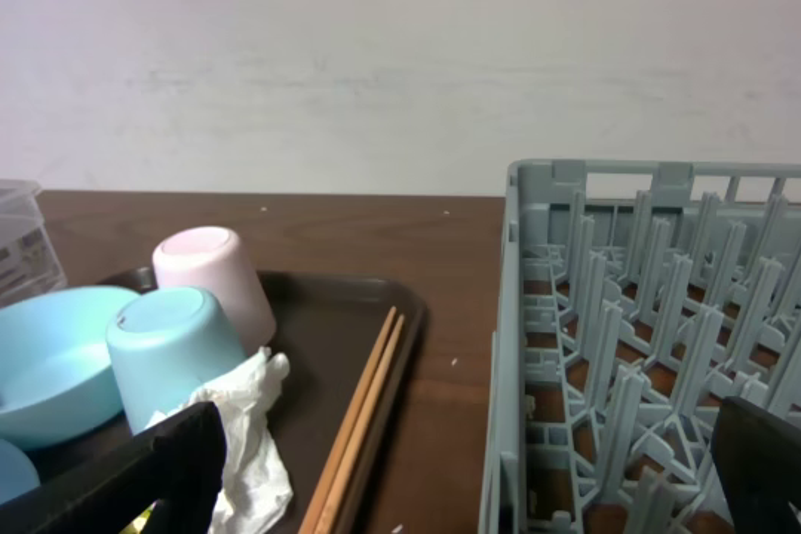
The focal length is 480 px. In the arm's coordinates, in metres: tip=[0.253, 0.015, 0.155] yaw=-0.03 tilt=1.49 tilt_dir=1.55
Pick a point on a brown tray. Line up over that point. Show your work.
Brown tray: at (330, 309)
Going straight down, the gripper lands: below the picture
Error right in the picture ≈ -0.125 m
Error up in the picture ≈ 0.268 m
Picture right, in the arm's axes = (cos(yaw), sin(yaw)) = (cos(-0.03), sin(-0.03)) = (1.000, -0.030)
Picture up, in the arm's axes = (-sin(yaw), cos(yaw)) = (0.030, 1.000)
Move = error right · picture right + error up · picture up = -0.125 · (1.000, -0.030) + 0.268 · (0.030, 1.000) = (-0.117, 0.272) m
New position = tip + move = (0.253, 0.015) + (-0.117, 0.272) = (0.136, 0.287) m
Distance to move = √((-0.117)² + 0.272²) = 0.296 m
Lined up before the move (within 0.02 m)? 0.296 ≥ 0.02, so no
